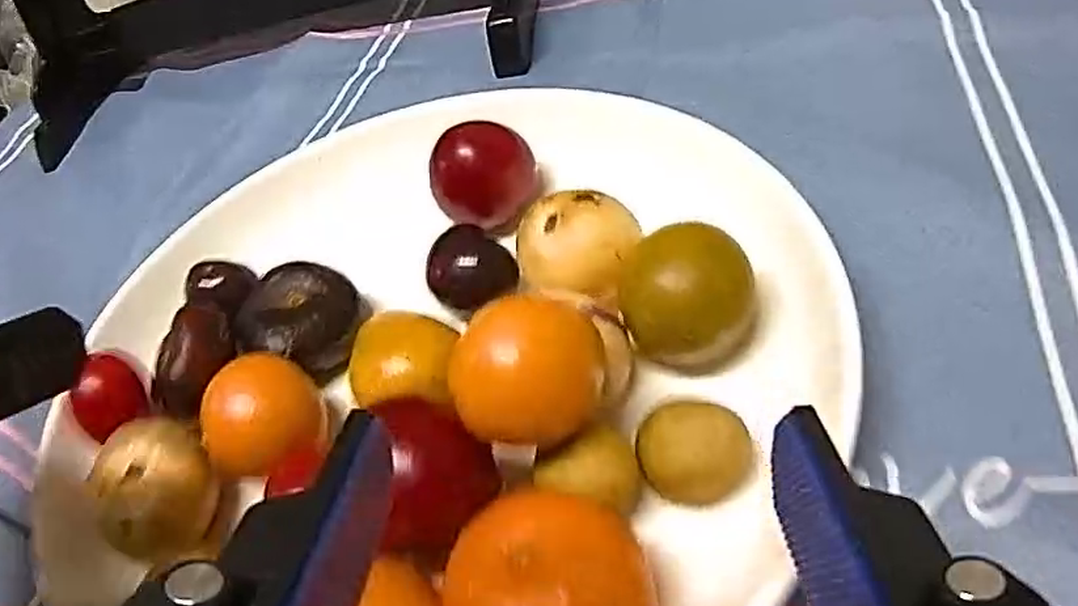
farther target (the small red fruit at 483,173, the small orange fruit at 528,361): The small red fruit.
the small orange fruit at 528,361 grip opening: 3.5 cm.
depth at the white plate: 30.7 cm.
